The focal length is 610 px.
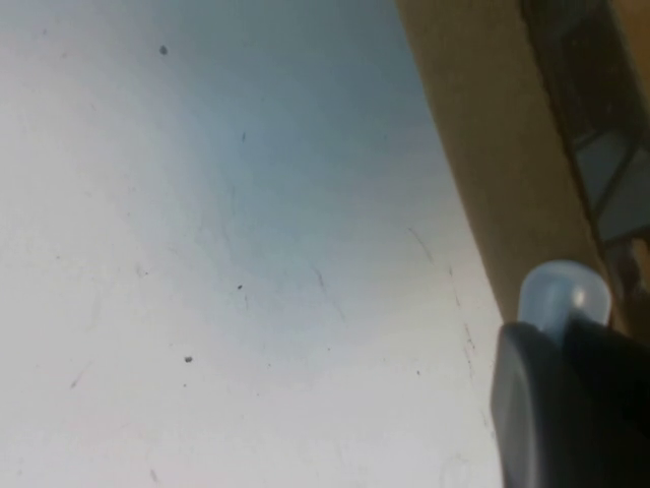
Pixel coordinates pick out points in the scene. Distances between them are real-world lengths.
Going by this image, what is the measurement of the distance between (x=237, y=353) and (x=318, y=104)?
0.411ft

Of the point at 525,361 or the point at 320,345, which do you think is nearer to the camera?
the point at 525,361

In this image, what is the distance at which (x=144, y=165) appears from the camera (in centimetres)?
24.5

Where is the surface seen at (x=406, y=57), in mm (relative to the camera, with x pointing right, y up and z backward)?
(49, 105, -335)

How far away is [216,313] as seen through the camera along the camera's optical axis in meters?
0.256

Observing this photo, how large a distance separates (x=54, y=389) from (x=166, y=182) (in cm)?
8.9

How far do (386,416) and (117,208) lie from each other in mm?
163

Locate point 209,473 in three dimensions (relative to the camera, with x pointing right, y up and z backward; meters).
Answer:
(-0.043, -0.089, -0.247)

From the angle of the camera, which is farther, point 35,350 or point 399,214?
point 399,214

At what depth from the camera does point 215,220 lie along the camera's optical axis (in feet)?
0.853

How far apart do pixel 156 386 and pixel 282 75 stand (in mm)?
150

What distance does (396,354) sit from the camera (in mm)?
311

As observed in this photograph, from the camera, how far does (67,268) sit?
224 millimetres

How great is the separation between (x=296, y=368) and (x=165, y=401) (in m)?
0.062

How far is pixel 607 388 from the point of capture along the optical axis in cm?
9.0

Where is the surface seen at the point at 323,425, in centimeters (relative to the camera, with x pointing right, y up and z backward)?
(0.3, -8.0, -28.1)

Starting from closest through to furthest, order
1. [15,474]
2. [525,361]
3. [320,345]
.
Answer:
[525,361], [15,474], [320,345]

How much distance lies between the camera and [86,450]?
0.222 metres

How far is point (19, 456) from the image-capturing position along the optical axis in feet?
0.686

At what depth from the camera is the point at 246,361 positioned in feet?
0.859

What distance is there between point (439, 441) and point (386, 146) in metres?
0.158

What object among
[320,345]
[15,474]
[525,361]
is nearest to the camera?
[525,361]
